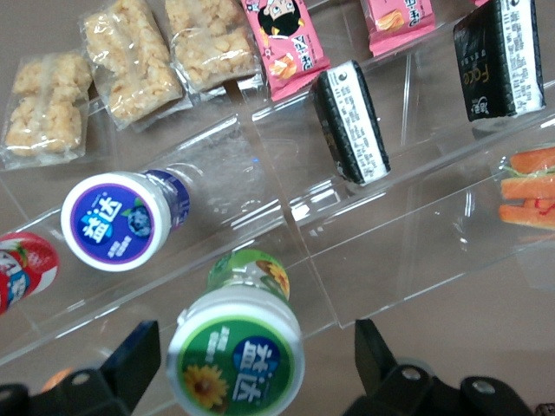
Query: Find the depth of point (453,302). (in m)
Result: 0.379 m
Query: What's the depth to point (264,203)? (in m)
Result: 0.352 m
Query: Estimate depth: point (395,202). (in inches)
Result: 14.1 in
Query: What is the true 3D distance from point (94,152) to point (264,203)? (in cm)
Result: 18.1 cm
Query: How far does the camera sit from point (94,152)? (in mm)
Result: 337 mm
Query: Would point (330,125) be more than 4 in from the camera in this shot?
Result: yep
